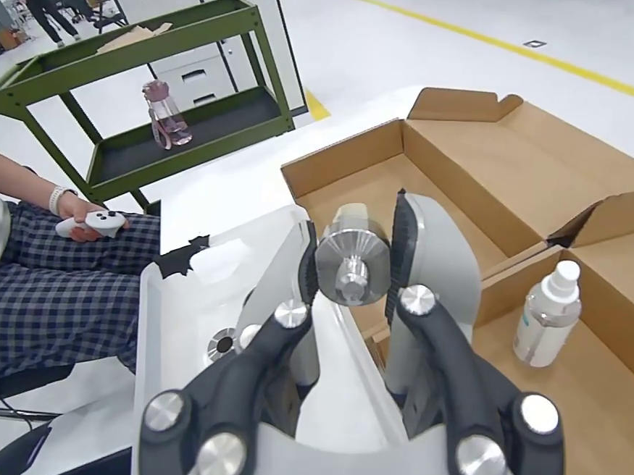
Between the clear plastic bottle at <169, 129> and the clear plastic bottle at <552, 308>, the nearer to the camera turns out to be the clear plastic bottle at <552, 308>.
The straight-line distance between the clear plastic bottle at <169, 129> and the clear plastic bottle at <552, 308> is 127.7 centimetres.
